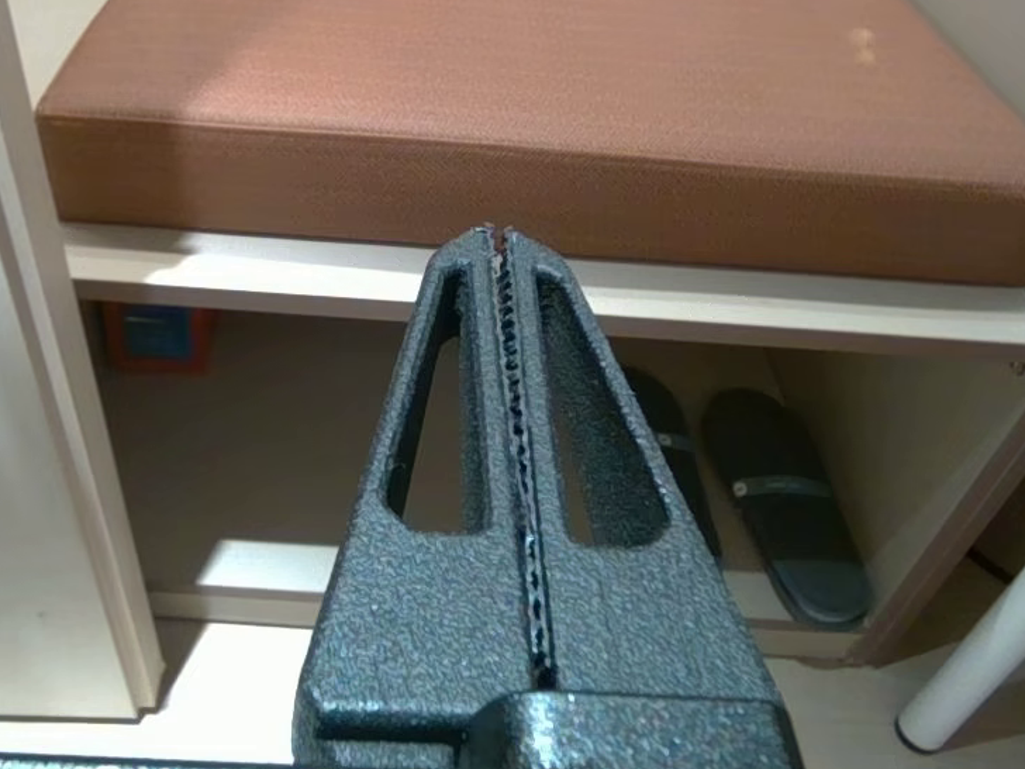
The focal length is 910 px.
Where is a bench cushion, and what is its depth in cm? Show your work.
Position in the image: (375, 75)
Endpoints: (70, 53), (1018, 119)
Size in the image = sqrt((1018 - 70)^2 + (119 - 53)^2) = 950 px
Physical size ≈ 67.0 cm
Distance = focal length * physical size / size in the image = 910 * 67.0 / 950 = 64.2 cm
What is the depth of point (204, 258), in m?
0.616
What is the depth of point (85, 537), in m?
0.621
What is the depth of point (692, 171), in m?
0.583
